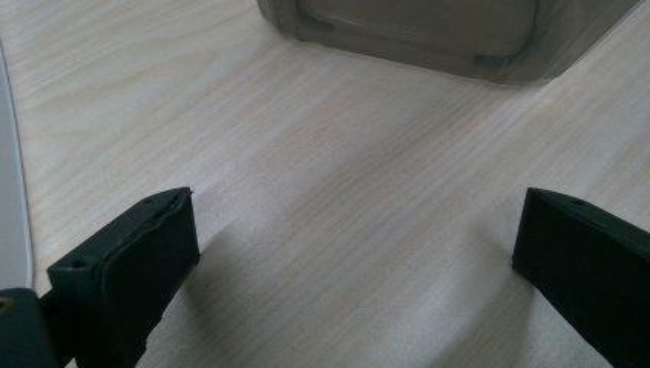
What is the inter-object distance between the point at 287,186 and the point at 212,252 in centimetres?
3.2

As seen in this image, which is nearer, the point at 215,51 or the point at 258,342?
the point at 258,342

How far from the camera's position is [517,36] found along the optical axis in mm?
135

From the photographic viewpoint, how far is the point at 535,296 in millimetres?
97

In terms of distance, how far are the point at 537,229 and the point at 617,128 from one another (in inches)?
3.03

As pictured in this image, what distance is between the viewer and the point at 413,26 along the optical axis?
0.14 meters

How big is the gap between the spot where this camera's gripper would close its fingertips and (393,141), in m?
0.03

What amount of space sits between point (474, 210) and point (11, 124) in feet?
0.55

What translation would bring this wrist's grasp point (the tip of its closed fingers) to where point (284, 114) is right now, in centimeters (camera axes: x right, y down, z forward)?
(-2.5, -3.4, 1.1)

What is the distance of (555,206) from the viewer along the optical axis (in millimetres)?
76

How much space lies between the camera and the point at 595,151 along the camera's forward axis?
118 mm

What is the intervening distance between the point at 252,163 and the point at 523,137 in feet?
0.32

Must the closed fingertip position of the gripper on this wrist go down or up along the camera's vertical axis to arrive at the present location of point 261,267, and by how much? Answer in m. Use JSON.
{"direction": "down", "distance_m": 0.018}

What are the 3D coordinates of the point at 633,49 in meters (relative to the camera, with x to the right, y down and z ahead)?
(0.129, -0.056, 0.139)

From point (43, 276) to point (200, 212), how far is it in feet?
0.16

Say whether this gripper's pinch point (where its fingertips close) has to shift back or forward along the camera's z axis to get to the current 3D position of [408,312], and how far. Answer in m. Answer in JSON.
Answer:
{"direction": "back", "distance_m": 0.018}

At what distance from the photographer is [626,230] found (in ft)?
0.22

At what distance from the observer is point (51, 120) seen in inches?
4.87

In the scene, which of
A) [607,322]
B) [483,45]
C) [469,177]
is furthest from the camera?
[483,45]

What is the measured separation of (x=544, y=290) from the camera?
0.261 feet

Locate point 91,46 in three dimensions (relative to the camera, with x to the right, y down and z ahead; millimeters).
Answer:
(-99, -58, 140)

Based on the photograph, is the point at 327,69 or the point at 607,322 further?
the point at 327,69

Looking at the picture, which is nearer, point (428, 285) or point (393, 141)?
point (428, 285)

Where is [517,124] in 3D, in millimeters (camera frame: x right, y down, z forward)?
(72, -22, 123)

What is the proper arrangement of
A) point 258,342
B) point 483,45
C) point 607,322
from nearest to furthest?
point 607,322 < point 258,342 < point 483,45

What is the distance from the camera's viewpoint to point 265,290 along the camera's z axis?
0.10 m
